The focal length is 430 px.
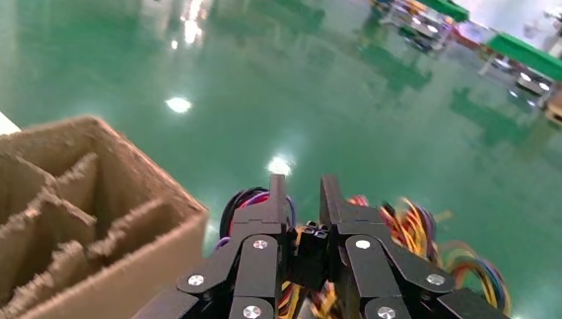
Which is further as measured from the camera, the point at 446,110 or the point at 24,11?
the point at 446,110

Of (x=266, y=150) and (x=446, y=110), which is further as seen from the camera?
(x=446, y=110)

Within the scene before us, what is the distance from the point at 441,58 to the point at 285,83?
3134 mm

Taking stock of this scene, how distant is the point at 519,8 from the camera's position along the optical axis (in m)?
6.658

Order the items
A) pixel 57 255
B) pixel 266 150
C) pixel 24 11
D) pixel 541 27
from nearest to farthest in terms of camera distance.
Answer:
pixel 57 255 → pixel 266 150 → pixel 24 11 → pixel 541 27

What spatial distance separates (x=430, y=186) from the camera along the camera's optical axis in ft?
10.130

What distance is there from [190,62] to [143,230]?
116.56 inches

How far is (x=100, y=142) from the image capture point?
66.6 cm

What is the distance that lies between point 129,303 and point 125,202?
0.624 ft

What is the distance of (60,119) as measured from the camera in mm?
2304

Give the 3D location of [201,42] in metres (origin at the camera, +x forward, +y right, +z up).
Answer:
(3.724, -0.681, 0.991)

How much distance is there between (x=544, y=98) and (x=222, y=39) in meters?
4.585

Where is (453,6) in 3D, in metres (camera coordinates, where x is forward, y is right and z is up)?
(6.527, 2.557, 2.269)

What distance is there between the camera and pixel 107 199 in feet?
2.219

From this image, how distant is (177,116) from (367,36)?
3.585 metres

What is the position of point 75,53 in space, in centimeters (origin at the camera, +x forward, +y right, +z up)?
(290.6, -138.5, 70.8)

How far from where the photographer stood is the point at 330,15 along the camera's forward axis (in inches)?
225.67

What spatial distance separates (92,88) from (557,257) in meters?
3.253

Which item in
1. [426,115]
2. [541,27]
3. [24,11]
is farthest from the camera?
[541,27]

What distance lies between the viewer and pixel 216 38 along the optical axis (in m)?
3.911

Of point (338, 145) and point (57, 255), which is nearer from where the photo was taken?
point (57, 255)

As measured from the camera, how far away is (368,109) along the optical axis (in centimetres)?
378.5

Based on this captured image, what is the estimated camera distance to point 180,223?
59.9 cm
